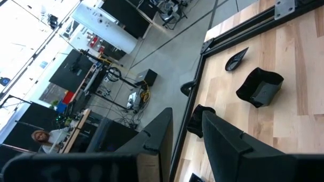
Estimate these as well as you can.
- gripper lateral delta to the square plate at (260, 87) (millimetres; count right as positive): +207
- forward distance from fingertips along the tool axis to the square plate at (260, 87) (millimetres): 305
